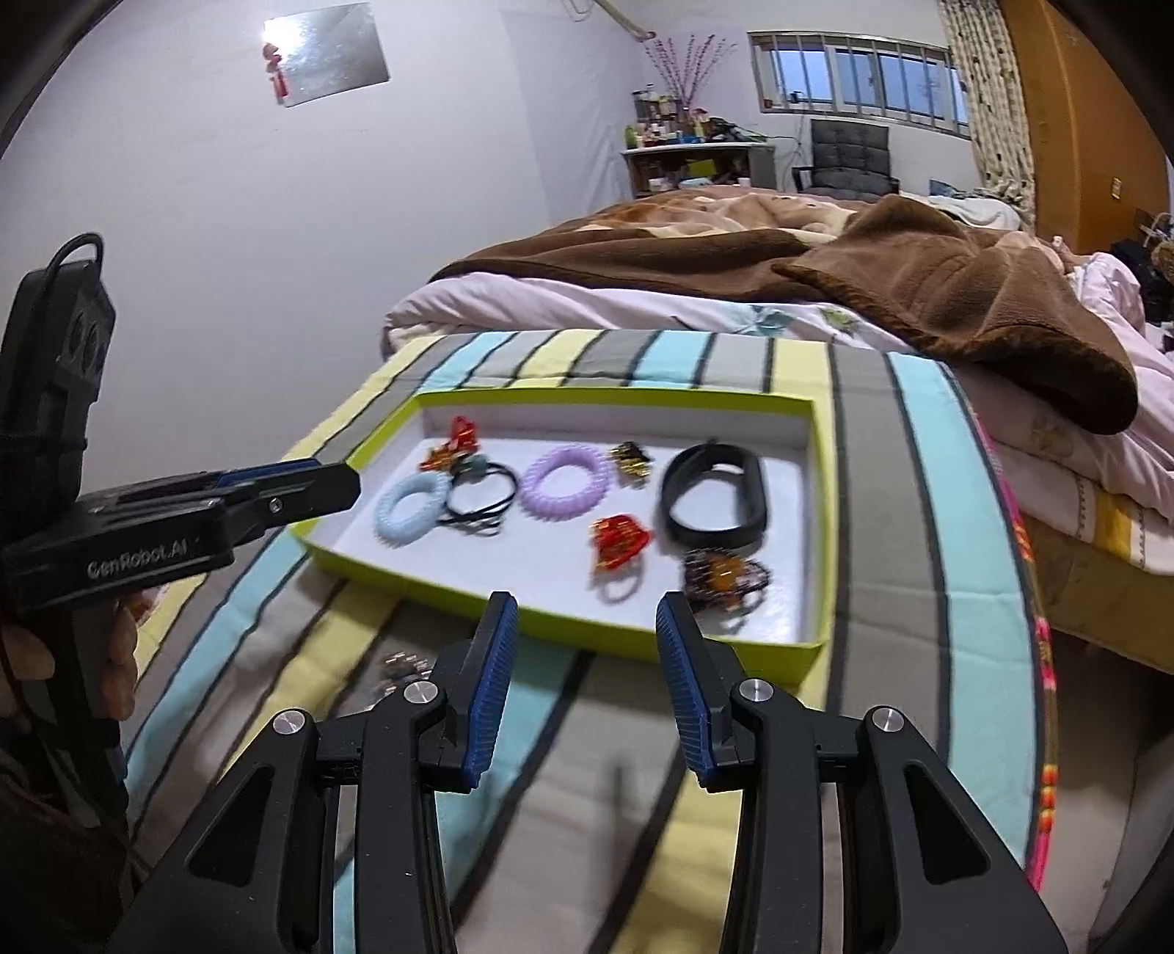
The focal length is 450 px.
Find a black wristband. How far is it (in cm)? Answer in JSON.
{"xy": [695, 461], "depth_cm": 23.4}
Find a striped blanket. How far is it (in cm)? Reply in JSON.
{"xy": [585, 842], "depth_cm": 12.3}
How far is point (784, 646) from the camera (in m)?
0.133
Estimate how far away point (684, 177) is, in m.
2.046
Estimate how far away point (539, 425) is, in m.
0.305
